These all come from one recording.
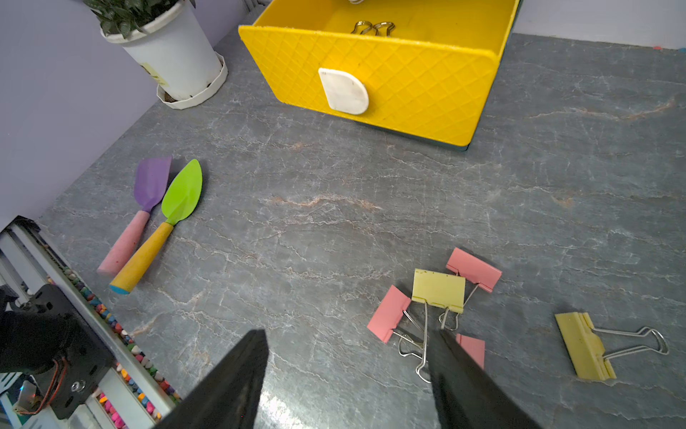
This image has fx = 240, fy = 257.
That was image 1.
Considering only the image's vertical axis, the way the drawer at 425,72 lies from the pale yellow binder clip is up.
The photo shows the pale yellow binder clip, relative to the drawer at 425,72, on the right.
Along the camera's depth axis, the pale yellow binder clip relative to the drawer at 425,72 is farther.
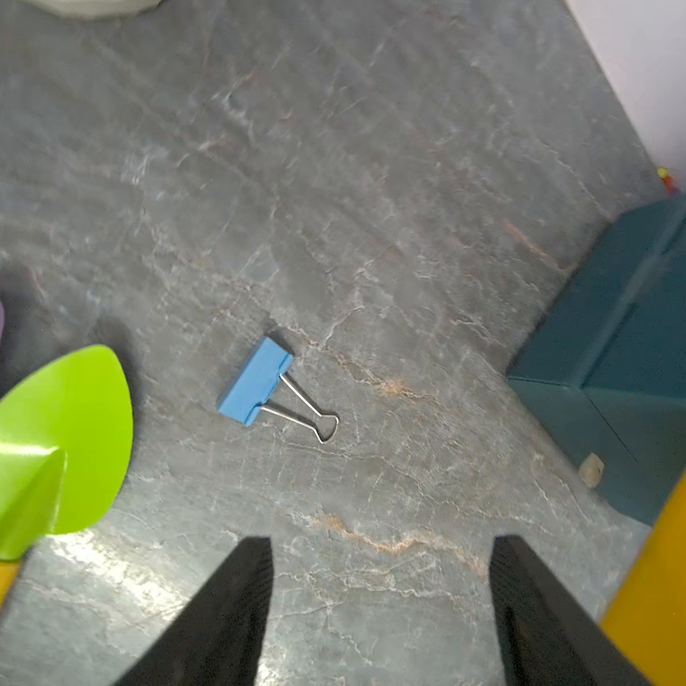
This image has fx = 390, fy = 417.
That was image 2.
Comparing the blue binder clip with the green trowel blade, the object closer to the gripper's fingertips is the blue binder clip.
